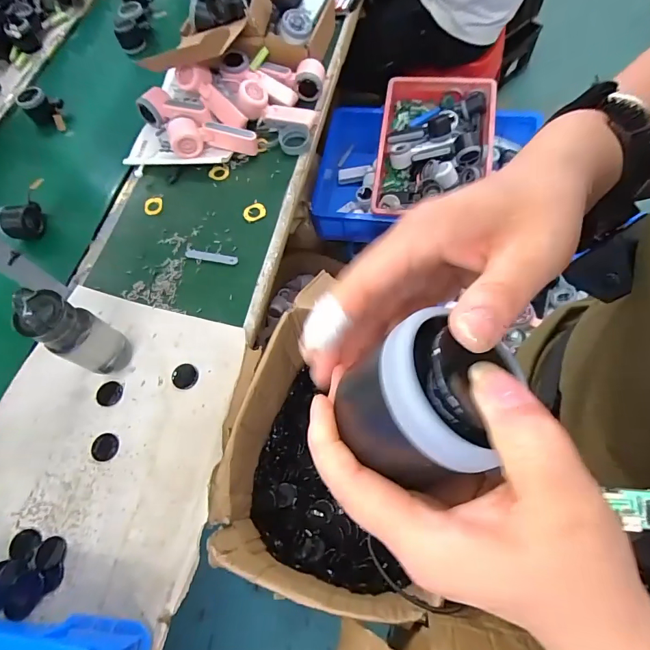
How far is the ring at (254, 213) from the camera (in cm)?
71.2
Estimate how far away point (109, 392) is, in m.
0.59
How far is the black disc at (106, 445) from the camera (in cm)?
55.7
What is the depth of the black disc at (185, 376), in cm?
58.4
